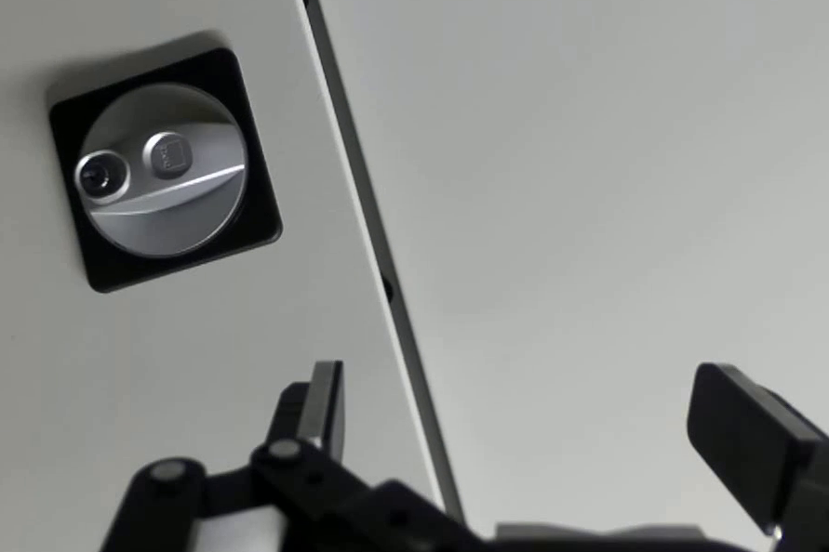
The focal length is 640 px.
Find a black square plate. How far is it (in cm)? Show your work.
Location: (167, 172)
Endpoints: (67, 199), (259, 141)
Apparent span = √((259 - 67)² + (199 - 141)²) = 201 px
Physical span ≈ 8.9 cm
Depth = focal length · physical span / apparent span = 640 · 8.9 / 201 = 28.3 cm
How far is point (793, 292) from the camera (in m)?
0.26
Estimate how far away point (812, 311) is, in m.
0.26
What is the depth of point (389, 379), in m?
0.27
